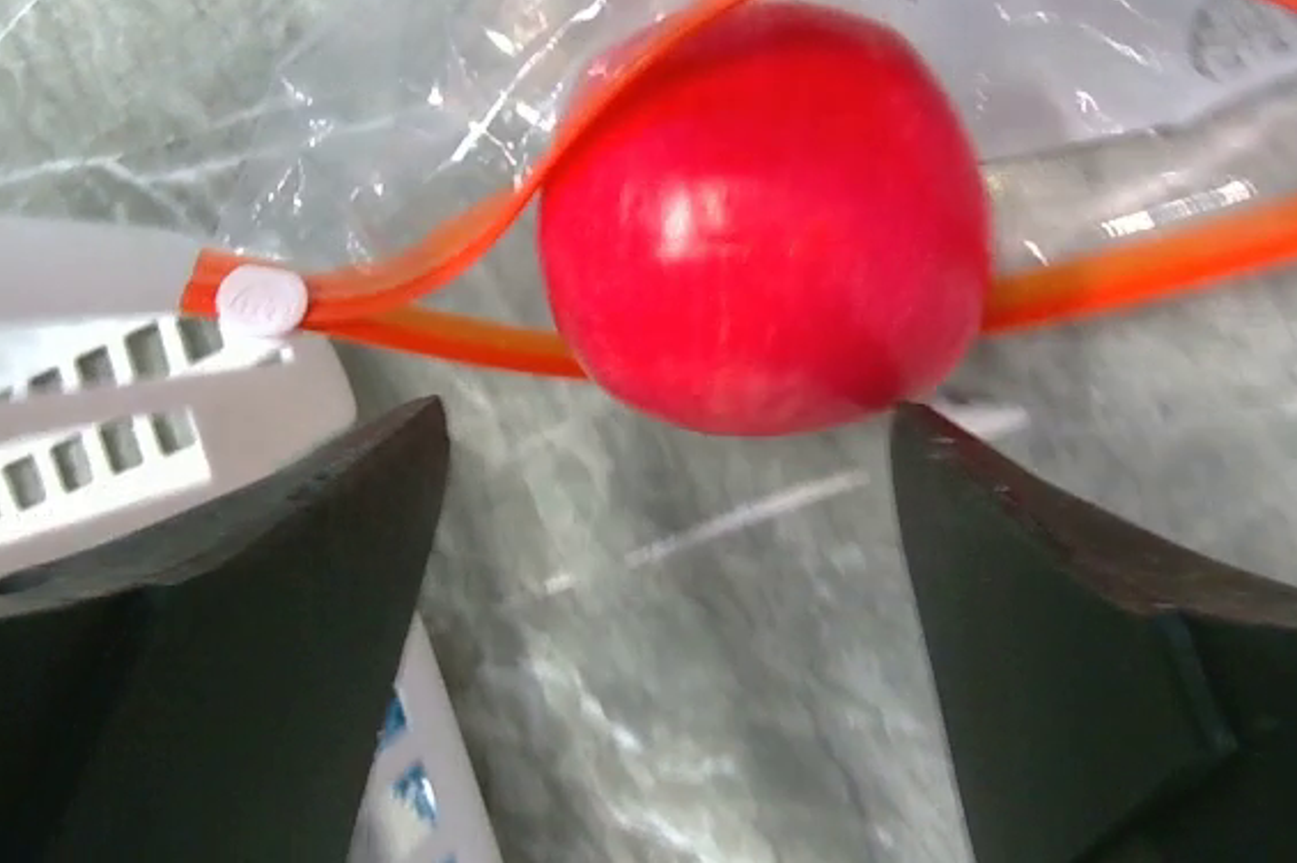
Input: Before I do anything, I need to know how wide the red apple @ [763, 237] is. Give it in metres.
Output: 0.07 metres.
